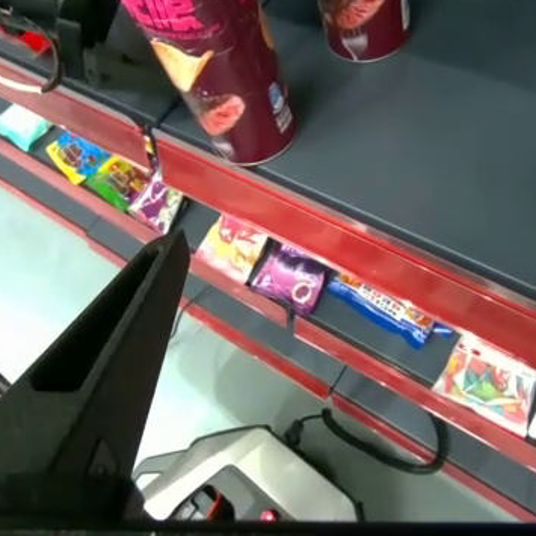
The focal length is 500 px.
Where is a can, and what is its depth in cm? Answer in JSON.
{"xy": [204, 27], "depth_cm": 24.1}
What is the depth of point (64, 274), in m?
1.471
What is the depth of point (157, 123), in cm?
38.5
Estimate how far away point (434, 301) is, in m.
0.305
